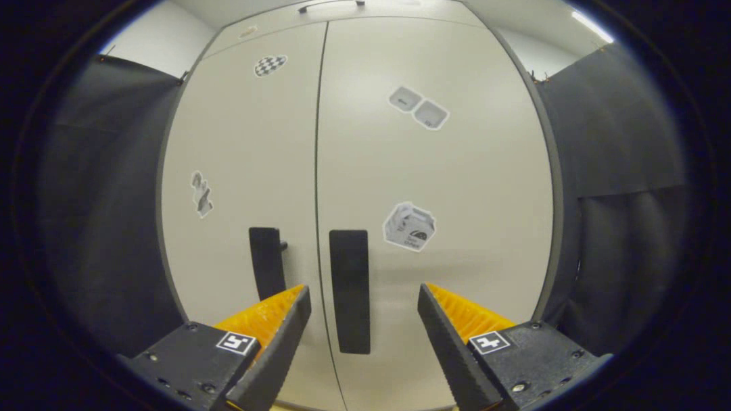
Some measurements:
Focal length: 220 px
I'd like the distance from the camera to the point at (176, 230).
208mm

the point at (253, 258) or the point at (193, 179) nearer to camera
The point at (253, 258)

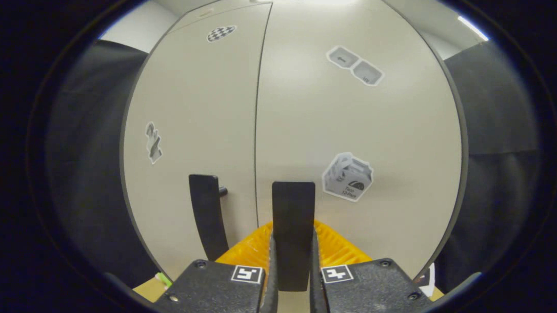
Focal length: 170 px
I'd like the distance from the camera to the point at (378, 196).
131mm

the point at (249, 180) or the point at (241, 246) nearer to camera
The point at (241, 246)

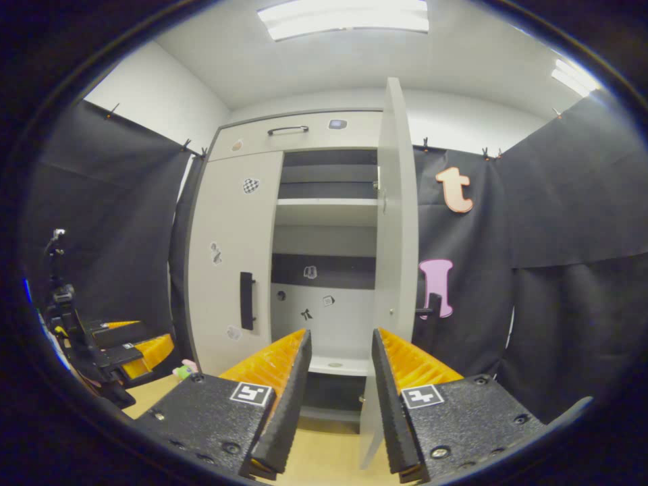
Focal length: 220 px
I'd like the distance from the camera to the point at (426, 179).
1004mm

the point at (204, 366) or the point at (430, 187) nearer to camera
The point at (204, 366)

